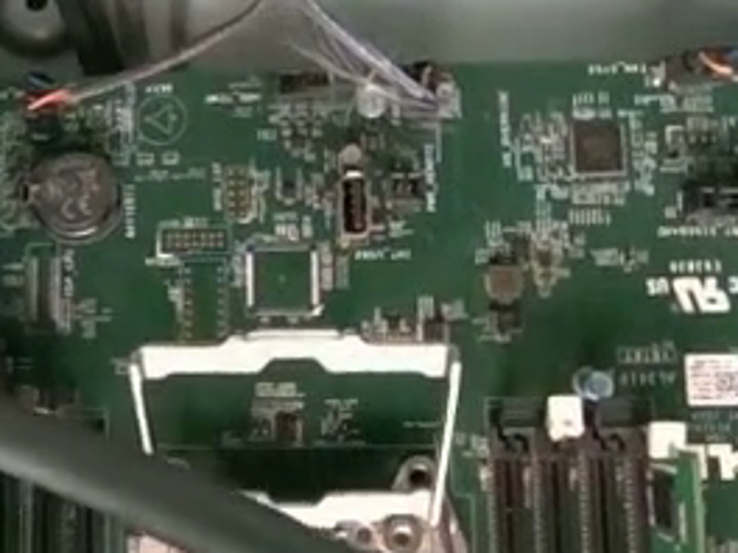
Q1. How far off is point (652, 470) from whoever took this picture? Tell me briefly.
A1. Along the camera's viewing axis, point (652, 470) is 25.2 centimeters out.

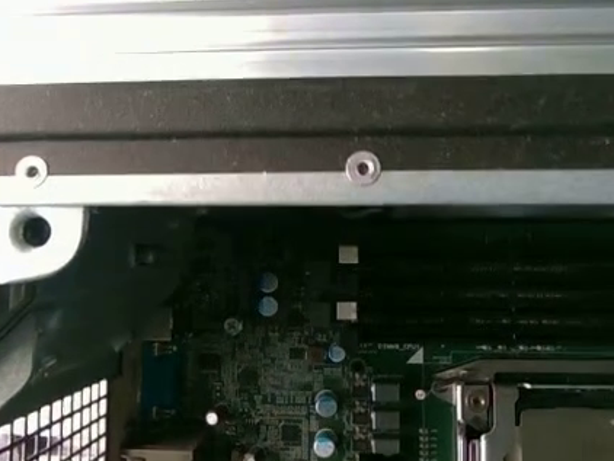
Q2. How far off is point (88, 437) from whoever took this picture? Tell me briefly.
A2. Along the camera's viewing axis, point (88, 437) is 18.3 centimeters out.

